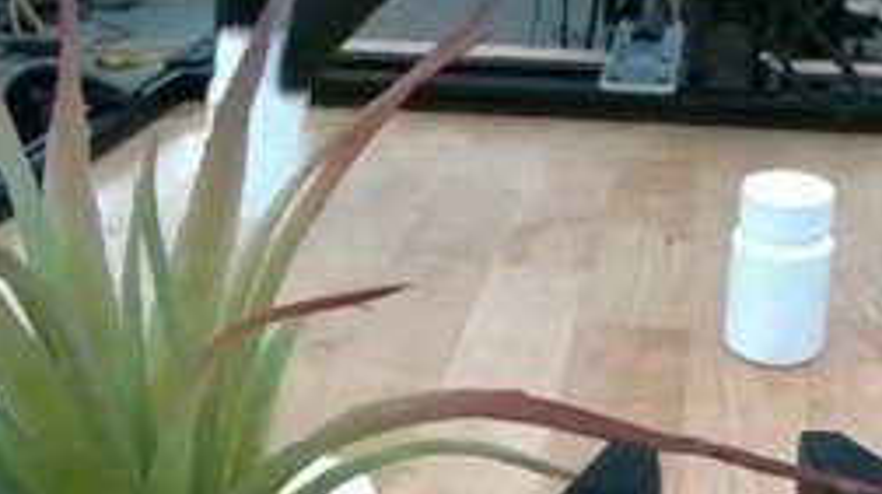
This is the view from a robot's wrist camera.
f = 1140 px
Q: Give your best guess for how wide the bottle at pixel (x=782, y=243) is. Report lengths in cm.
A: About 3.8 centimeters
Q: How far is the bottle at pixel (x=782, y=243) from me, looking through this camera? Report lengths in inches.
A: About 17.3 inches
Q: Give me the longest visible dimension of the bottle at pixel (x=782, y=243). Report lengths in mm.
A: About 77 millimeters
